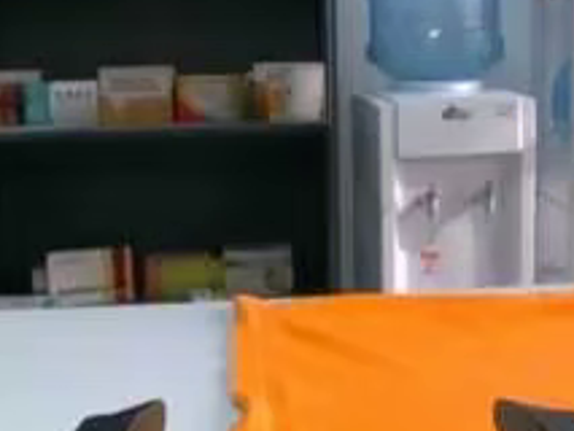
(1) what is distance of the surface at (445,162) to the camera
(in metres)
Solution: 1.626
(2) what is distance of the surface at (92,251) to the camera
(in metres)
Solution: 1.873
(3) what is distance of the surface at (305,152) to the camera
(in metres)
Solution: 1.937
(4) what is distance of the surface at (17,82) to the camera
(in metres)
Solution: 1.859
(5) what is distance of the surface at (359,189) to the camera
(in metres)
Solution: 1.791
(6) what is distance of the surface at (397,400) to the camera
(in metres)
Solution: 0.510
